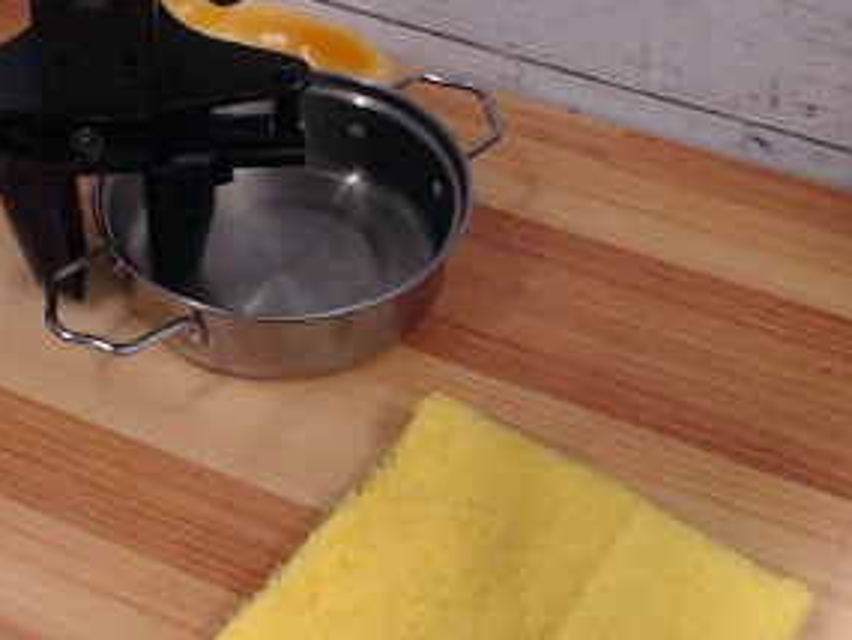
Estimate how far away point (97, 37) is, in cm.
42.6
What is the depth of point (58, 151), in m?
0.46
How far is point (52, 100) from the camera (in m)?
0.44
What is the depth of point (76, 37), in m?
0.43
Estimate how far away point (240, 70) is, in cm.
45.1
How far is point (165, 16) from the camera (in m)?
0.47
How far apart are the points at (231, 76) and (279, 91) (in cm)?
1.3
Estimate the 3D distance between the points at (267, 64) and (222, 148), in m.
0.03
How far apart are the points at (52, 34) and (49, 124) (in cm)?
4.5
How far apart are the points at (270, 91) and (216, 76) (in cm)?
1.4
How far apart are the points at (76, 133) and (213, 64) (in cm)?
4.0
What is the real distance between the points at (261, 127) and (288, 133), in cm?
0.7
